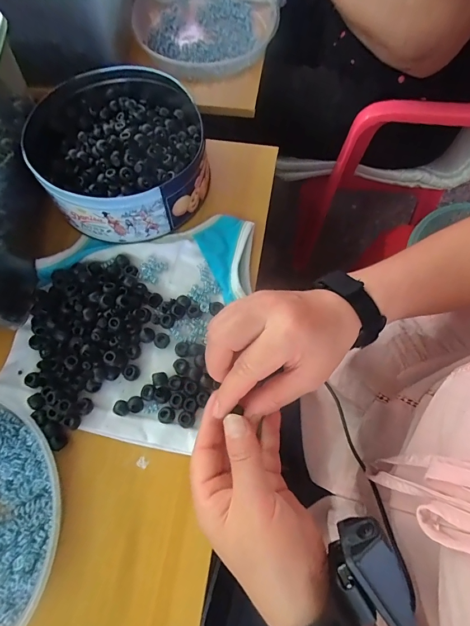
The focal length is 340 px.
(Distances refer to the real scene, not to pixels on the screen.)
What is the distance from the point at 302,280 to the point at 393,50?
2.027 feet

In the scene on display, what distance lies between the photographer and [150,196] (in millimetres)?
335

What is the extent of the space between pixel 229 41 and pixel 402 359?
559 millimetres

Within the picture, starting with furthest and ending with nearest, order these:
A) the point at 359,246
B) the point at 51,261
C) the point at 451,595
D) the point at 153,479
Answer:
the point at 359,246 > the point at 51,261 > the point at 153,479 > the point at 451,595

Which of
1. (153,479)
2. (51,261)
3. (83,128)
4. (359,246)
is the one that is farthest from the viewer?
(359,246)

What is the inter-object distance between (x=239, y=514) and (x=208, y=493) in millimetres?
27

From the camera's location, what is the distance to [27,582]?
26.7cm

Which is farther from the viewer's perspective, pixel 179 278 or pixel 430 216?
pixel 430 216

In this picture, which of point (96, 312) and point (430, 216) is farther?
point (430, 216)

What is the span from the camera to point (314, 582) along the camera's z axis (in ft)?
0.692

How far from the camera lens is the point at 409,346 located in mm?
374

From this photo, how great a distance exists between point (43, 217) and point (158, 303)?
0.546 feet

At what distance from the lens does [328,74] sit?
57.3 cm

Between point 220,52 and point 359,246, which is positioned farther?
point 359,246

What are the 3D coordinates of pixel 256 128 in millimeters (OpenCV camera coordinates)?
(40, -344, 636)

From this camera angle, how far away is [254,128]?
2.090 feet

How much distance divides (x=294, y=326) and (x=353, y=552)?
0.148 m

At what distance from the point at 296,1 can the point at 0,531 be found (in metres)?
0.913

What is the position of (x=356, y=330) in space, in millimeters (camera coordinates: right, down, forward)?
(99, 14, 279)

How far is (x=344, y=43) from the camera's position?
21.69 inches

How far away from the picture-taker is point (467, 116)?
505 mm

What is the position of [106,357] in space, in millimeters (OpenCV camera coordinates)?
(-123, 43, 327)

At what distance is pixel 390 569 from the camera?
0.215 metres
